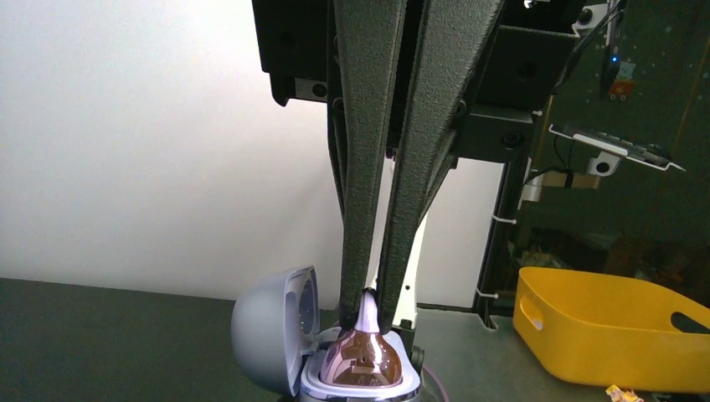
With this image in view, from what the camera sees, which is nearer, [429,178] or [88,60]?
[429,178]

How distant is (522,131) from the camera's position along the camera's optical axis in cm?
12.7

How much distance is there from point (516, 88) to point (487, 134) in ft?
0.058

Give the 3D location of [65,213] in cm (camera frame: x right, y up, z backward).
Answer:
(-55.0, -1.8, -67.8)

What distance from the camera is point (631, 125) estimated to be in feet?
7.580

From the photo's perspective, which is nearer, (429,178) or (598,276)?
(429,178)

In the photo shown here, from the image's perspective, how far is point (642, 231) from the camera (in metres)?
2.485

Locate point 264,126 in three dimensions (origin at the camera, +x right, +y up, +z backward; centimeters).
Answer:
(-16.9, 14.0, -65.6)

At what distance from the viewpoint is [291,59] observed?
0.426ft

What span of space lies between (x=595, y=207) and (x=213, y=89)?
2.607 metres

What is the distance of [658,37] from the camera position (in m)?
2.185

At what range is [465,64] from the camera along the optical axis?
82 mm

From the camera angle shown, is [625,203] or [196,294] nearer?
[196,294]

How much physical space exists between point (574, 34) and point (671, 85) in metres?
2.937

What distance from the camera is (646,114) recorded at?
229.3 centimetres

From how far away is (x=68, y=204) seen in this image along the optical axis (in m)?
0.675

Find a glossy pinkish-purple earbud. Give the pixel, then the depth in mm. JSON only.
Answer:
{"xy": [362, 360], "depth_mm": 77}

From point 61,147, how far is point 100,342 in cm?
36.5

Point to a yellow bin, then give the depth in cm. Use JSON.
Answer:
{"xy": [603, 335], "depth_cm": 53.1}
